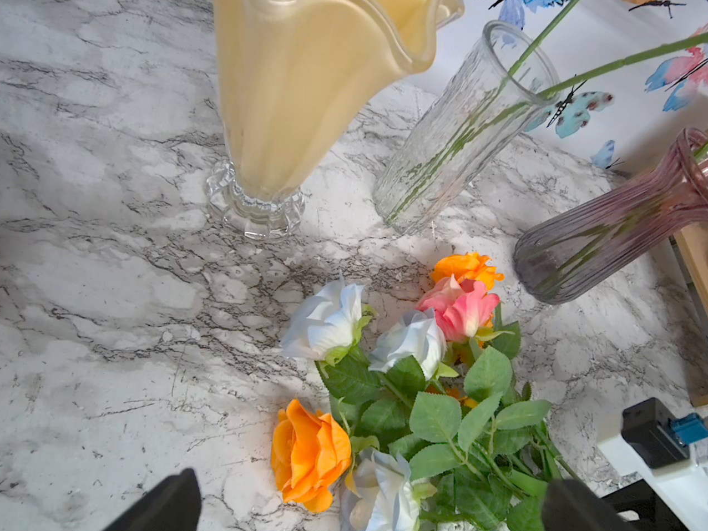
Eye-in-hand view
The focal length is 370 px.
[request] For the purple vase located at (x=581, y=245) and the yellow ruffled vase located at (x=318, y=42), which is closer to the gripper's fingertips?
[reply] yellow ruffled vase
[request] Measured from the camera, is the pale blue-white rose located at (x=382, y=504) farther or closer than the yellow ruffled vase located at (x=318, y=42)?
[reply] farther
[request] To bring the purple vase located at (x=581, y=245) to the pale blue-white rose, should the robot move it toward the left or the right side of the image?
[reply] left
[request] To reach the pale blue-white rose, which vertical direction in the picture must the purple vase located at (x=581, y=245) travel?
[reply] down
